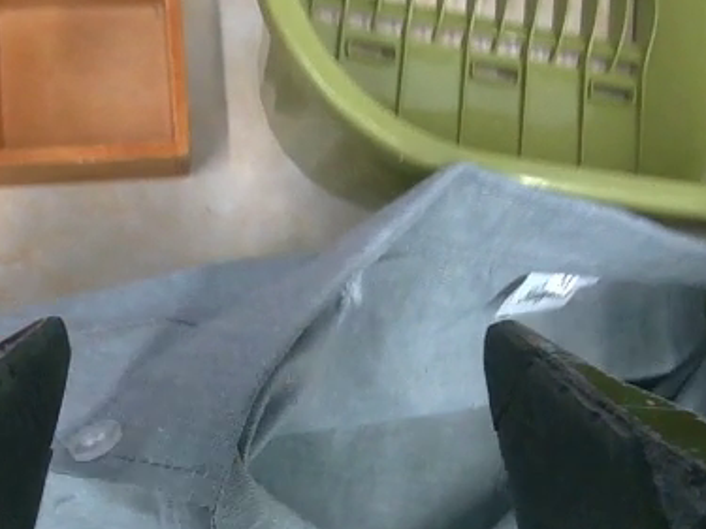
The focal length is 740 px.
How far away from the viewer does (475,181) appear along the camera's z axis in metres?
0.205

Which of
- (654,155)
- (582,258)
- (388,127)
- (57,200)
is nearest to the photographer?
(388,127)

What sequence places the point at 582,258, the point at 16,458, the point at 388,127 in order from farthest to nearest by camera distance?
the point at 582,258 > the point at 388,127 > the point at 16,458

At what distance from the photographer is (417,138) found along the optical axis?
0.674 feet

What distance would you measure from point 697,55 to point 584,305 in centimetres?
19.4

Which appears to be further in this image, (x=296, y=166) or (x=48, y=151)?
(x=296, y=166)

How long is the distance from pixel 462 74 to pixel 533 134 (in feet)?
0.155

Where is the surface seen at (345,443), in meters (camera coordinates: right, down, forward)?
(-0.004, 0.075, 0.314)

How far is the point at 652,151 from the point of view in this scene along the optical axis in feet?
1.292

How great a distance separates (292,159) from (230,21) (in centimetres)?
8.0

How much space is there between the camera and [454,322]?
0.837 ft

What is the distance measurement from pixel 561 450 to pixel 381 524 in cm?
21.6

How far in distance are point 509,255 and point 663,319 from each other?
0.107 m

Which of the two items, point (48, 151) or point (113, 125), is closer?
point (48, 151)

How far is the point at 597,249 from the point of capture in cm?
23.3

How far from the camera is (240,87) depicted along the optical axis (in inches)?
14.46

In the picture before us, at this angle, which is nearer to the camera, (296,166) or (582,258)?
(582,258)

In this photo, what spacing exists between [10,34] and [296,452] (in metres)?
0.239

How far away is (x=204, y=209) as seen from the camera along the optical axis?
35.8 cm

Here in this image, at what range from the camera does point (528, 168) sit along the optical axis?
211 mm

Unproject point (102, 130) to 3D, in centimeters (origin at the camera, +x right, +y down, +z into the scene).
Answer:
(-12.2, -6.5, 34.5)

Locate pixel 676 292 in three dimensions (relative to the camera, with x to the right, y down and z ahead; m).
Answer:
(0.125, 0.011, 0.300)

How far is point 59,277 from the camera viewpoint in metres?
0.339
